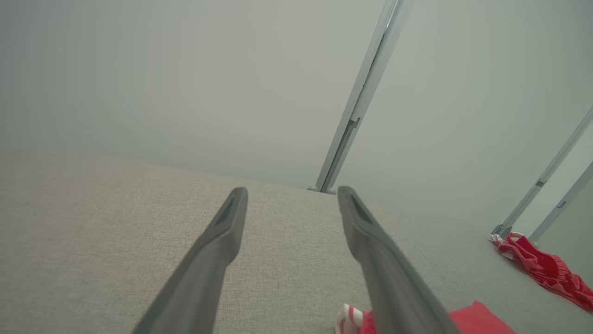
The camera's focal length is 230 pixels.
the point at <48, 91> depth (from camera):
50.8cm
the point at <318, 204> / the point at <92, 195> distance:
32.5cm
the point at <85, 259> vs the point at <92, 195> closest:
the point at <85, 259>
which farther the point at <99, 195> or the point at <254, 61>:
the point at <254, 61>
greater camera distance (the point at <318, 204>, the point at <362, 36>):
the point at <362, 36>
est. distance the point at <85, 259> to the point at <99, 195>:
11.0cm
